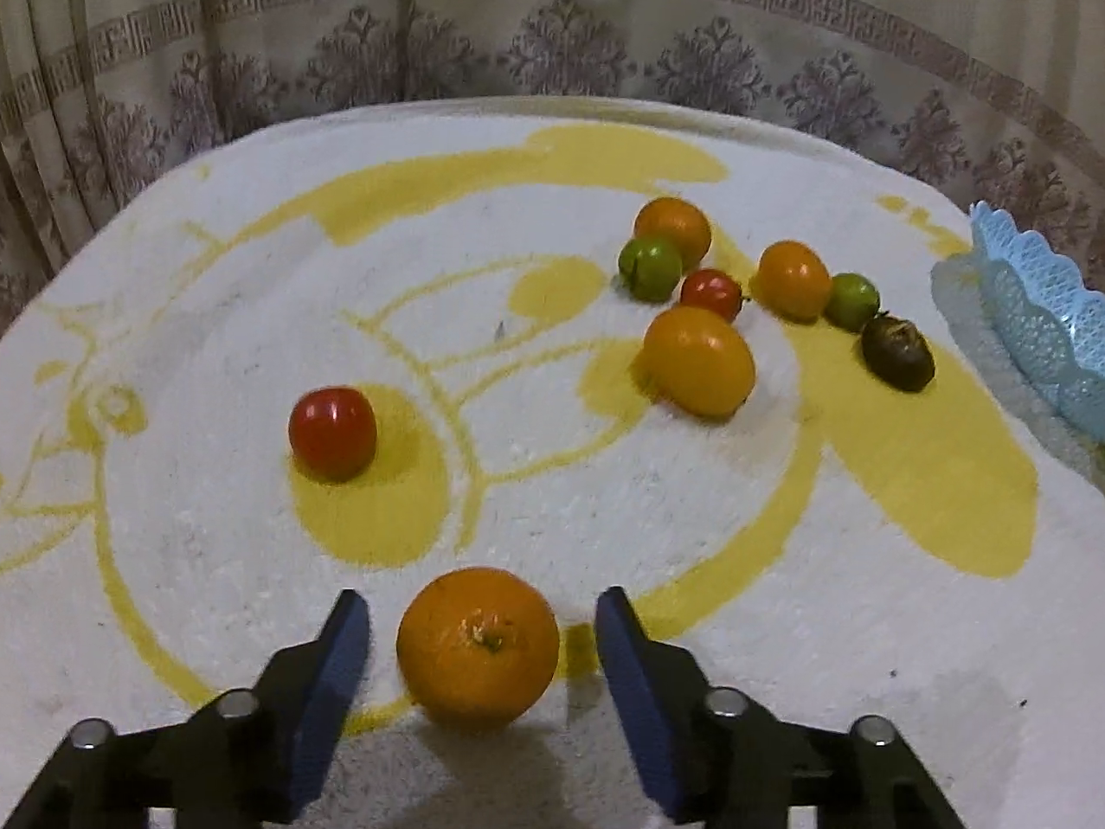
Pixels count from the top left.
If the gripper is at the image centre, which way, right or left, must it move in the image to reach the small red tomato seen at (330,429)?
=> left
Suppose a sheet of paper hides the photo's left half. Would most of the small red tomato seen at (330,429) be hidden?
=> yes
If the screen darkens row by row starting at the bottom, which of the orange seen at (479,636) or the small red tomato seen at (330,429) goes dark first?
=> the orange
